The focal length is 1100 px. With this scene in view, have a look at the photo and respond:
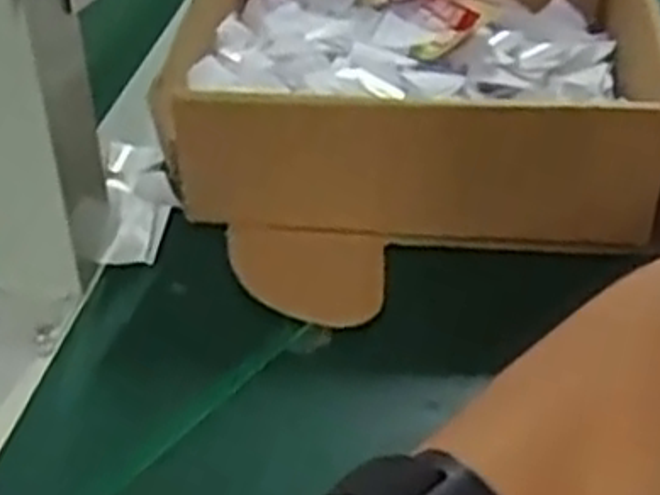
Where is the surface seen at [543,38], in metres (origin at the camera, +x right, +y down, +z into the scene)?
(0.111, -0.108, 0.564)

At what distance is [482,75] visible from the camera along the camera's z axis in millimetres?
517

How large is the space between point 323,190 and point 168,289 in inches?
2.97

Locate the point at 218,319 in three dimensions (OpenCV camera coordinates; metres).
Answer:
(-0.045, 0.029, 0.442)

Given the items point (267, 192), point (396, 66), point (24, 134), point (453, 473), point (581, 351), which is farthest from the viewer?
point (396, 66)

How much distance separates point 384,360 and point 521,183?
0.298 feet

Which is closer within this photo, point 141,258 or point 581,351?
point 581,351

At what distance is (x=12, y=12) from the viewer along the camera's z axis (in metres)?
0.366

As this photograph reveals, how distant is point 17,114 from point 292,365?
13.8cm

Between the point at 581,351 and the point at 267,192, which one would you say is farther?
the point at 267,192

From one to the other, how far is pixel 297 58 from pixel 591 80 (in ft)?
0.466

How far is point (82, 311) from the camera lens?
17.62 inches

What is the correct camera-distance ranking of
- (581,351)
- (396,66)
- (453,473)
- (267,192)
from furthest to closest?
(396,66), (267,192), (581,351), (453,473)

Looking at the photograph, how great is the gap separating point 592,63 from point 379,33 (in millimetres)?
106

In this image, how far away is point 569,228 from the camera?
0.457 meters

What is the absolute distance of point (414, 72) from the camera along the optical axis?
50.6 centimetres

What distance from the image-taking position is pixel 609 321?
1.176 ft

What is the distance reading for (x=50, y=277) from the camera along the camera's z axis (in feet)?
1.447

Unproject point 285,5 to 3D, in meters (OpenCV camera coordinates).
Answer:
(-0.023, -0.124, 0.559)

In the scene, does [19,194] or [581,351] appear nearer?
[581,351]

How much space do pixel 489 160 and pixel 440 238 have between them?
0.049 meters

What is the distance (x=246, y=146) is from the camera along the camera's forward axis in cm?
44.5

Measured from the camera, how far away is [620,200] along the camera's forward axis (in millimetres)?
445
